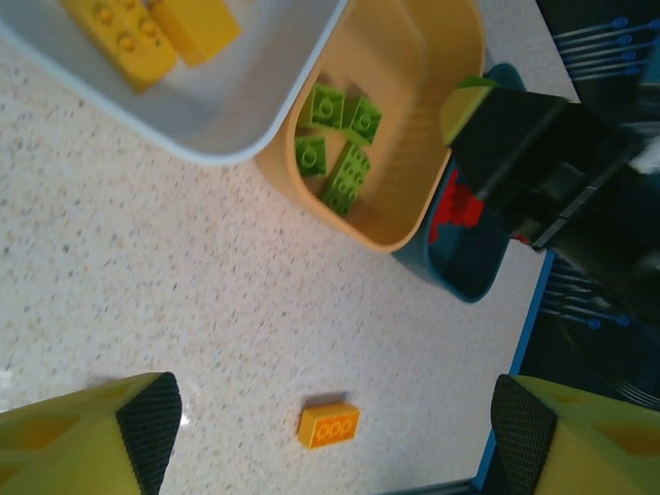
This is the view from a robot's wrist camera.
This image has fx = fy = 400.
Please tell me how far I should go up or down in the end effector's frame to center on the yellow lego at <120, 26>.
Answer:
up: 0.082 meters
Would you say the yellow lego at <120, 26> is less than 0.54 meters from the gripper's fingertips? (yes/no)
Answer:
yes
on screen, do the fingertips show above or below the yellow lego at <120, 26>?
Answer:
below
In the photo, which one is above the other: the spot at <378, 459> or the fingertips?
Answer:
the fingertips
